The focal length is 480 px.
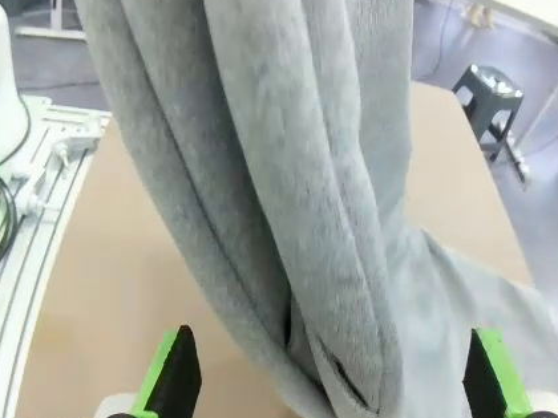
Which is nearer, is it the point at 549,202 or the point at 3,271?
the point at 3,271

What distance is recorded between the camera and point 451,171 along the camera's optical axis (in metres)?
0.710

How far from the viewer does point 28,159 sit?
2.353ft

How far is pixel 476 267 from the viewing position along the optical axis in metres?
0.558

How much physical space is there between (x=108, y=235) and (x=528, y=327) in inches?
20.00

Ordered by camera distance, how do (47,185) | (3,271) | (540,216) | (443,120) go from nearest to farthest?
(3,271) → (47,185) → (443,120) → (540,216)

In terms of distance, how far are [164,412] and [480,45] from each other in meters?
4.005

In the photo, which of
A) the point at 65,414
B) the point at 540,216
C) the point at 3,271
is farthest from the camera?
the point at 540,216

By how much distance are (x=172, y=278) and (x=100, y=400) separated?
0.150 meters

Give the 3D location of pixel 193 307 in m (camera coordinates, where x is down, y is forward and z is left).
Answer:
(0.097, 0.469, 0.086)

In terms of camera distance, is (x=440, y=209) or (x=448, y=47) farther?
(x=448, y=47)

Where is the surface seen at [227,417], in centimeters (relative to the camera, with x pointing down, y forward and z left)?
(18.4, 39.8, 4.8)

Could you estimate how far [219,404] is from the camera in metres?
0.405

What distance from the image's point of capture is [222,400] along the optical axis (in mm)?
408

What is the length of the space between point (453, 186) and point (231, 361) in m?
0.434

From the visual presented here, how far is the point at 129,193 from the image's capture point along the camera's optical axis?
0.551 metres

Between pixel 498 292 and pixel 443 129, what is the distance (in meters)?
0.341

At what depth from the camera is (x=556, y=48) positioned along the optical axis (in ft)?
13.264

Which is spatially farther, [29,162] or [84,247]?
[29,162]

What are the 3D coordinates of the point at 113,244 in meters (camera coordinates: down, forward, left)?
(0.038, 0.498, 0.179)

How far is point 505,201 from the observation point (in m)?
2.151

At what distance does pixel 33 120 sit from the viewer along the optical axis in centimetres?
77.3

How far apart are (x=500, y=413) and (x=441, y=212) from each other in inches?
22.70
